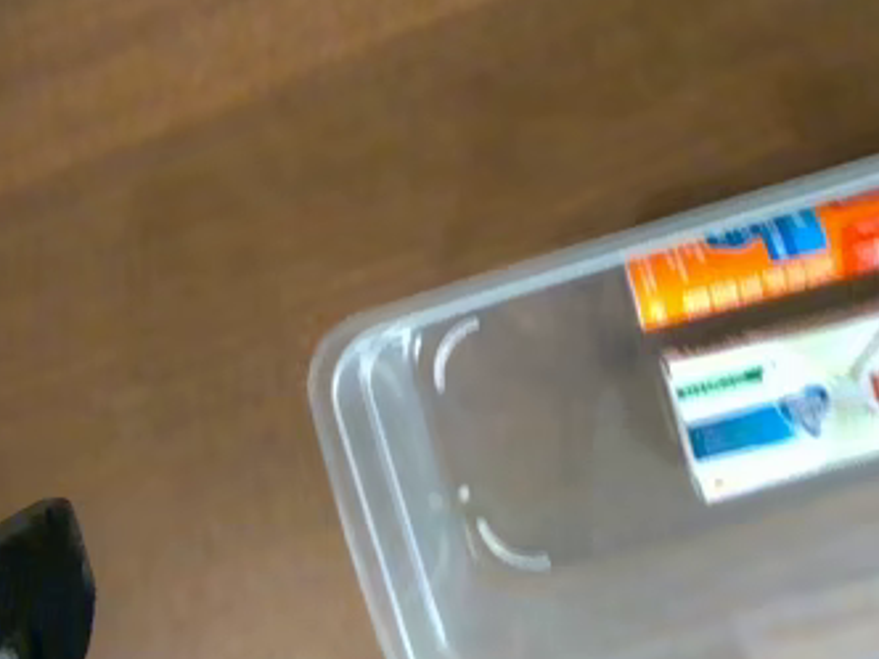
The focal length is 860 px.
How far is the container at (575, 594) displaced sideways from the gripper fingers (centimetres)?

right 2.6

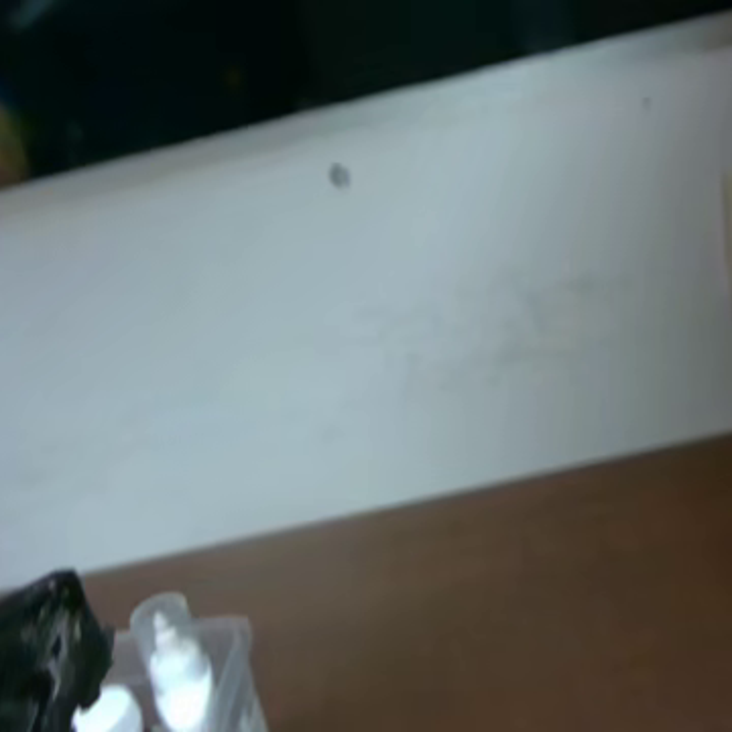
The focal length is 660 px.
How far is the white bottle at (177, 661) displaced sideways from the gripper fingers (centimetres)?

left 12.4

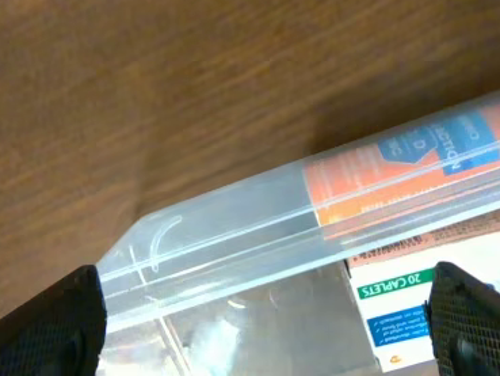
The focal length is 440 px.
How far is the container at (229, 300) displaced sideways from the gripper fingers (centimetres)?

left 1.9

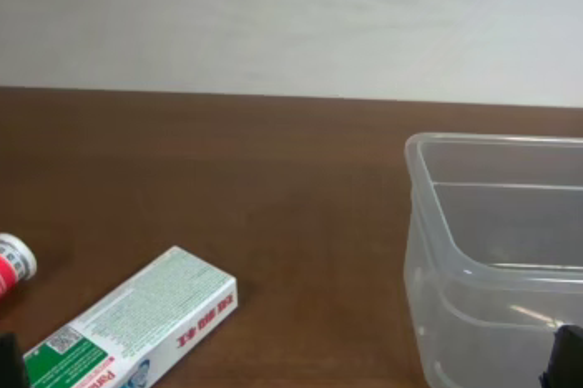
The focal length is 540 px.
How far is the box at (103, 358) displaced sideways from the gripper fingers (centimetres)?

left 9.4

